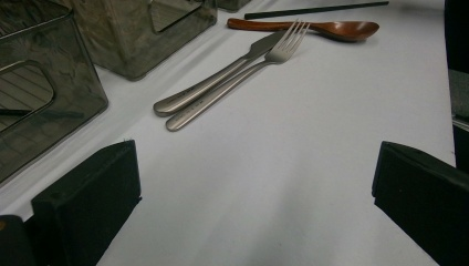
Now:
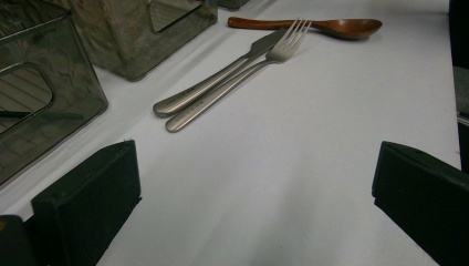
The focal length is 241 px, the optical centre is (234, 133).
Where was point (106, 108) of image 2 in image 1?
[106, 106]
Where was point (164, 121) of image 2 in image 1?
[164, 120]
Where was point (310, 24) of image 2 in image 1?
[308, 26]
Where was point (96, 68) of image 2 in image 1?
[97, 67]
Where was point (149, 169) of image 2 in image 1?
[150, 167]
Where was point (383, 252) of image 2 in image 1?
[380, 249]
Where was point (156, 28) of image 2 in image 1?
[156, 28]
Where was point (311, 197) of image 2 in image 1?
[310, 196]
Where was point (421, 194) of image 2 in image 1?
on the gripper
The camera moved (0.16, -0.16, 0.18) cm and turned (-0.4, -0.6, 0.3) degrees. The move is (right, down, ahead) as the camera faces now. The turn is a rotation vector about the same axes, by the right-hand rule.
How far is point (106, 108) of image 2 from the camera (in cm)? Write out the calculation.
Match in image 1: (106, 106)
Lens distortion: small
Corrected for the turn = (106, 106) rotated by (0.4, 0.6, -0.3) degrees = (109, 105)
Disparity in x = 109 - 106 = 3 px, too small to triangulate
Depth: about 20.0 cm
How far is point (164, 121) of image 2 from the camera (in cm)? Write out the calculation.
Match in image 1: (164, 120)
Lens distortion: small
Corrected for the turn = (164, 120) rotated by (0.4, 0.6, -0.3) degrees = (167, 119)
Disparity in x = 167 - 164 = 3 px, too small to triangulate
Depth: about 19.4 cm
